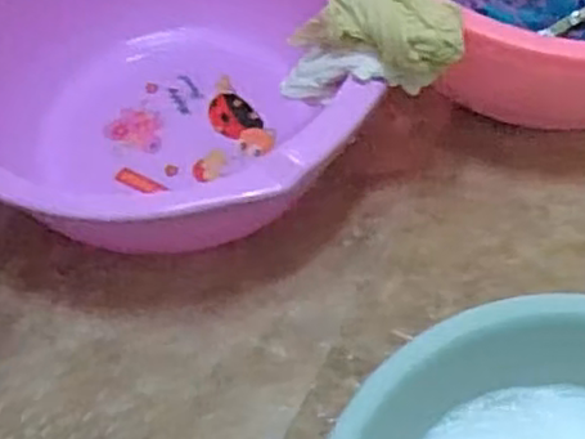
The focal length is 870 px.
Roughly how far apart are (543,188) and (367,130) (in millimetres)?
187

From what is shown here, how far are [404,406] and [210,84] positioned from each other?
0.42m

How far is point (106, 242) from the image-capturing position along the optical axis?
0.72 metres

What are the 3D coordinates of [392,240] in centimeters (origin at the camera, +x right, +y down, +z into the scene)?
(9.5, 1.9, 81.5)

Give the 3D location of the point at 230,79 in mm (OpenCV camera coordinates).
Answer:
(-61, -144, 914)

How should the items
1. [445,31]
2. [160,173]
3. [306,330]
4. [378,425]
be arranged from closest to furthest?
[378,425] → [445,31] → [306,330] → [160,173]

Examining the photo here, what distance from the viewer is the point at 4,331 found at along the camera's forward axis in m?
0.78

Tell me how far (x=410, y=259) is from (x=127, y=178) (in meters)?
0.28

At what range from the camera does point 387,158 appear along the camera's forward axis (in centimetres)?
86.1

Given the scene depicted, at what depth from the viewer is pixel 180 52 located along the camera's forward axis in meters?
0.89

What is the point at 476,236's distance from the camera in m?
0.81

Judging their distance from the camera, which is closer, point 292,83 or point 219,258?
point 292,83

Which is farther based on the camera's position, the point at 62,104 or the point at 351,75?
the point at 62,104

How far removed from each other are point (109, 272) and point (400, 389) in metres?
0.31

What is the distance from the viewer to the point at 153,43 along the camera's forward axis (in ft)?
2.85

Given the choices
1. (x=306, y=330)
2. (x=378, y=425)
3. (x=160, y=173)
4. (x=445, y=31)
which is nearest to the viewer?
(x=378, y=425)

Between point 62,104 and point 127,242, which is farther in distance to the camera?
point 62,104

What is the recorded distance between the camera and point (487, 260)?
31.41 inches

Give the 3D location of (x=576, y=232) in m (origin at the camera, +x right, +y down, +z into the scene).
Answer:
(0.272, 0.013, 0.804)

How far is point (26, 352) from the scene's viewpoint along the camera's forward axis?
773 millimetres

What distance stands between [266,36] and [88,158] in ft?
0.74

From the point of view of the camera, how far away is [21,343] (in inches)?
30.61

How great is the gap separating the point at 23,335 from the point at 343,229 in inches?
11.40
